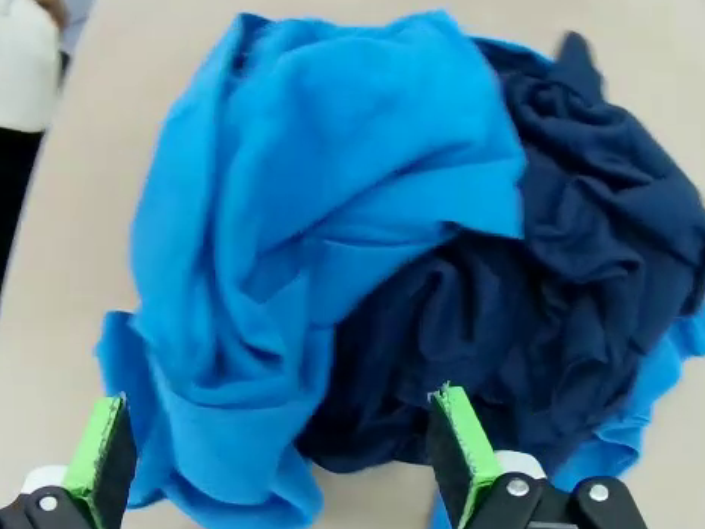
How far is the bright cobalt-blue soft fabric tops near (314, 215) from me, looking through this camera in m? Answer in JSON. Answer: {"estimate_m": 0.204}
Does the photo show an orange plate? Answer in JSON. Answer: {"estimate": false}
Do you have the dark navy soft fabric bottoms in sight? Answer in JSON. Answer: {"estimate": true}
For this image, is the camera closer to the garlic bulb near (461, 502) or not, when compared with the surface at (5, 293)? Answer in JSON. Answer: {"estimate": null}
